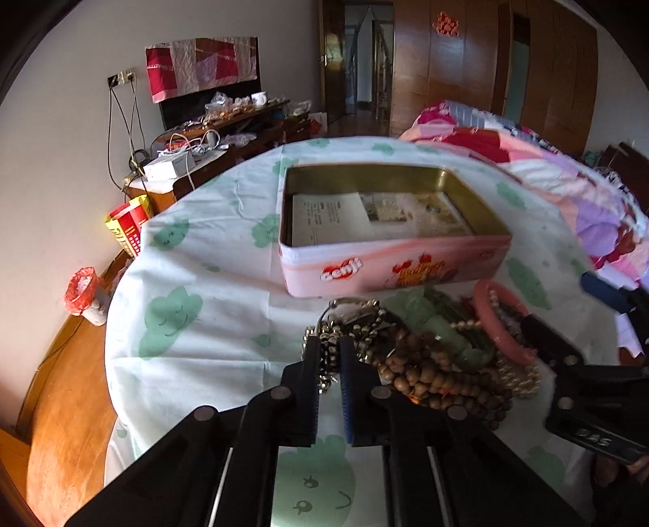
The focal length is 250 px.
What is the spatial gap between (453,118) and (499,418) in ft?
4.58

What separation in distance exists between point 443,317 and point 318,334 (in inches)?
3.31

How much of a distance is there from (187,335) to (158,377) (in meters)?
0.04

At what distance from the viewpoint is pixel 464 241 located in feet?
0.55

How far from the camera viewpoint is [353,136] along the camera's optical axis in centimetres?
258.9

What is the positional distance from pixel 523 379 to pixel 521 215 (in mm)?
264

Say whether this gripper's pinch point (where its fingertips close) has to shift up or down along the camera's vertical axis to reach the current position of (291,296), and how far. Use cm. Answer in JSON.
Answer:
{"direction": "up", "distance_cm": 2.2}

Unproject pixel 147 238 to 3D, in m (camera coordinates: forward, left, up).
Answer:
(0.229, 0.206, 0.047)

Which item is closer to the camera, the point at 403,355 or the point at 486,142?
the point at 403,355

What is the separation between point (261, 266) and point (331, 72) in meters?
3.55

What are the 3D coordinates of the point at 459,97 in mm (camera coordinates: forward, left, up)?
(2006, -1529, 2094)

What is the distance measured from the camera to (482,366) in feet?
0.42

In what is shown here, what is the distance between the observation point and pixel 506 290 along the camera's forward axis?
174mm

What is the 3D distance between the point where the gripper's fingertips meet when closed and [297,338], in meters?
0.04

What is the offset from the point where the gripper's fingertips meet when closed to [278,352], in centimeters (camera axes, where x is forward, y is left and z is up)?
(2.4, 3.1, -1.3)

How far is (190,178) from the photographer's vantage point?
92.1cm

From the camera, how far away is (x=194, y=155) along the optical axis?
97.1cm

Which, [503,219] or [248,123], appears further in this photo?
[248,123]

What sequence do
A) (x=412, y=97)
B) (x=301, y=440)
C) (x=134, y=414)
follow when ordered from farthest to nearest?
1. (x=412, y=97)
2. (x=134, y=414)
3. (x=301, y=440)

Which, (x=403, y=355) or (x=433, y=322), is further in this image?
(x=433, y=322)

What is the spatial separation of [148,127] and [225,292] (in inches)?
57.56

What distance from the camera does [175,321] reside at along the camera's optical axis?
0.16m

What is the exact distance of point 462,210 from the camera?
0.838 ft

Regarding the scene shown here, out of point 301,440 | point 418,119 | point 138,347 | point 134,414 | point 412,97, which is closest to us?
point 301,440

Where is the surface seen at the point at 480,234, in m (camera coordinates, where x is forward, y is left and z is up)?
(0.229, -0.165, 0.048)

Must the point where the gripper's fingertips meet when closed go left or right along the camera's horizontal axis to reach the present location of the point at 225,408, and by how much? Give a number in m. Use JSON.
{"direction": "left", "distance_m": 0.058}

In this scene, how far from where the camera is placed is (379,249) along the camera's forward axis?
165mm
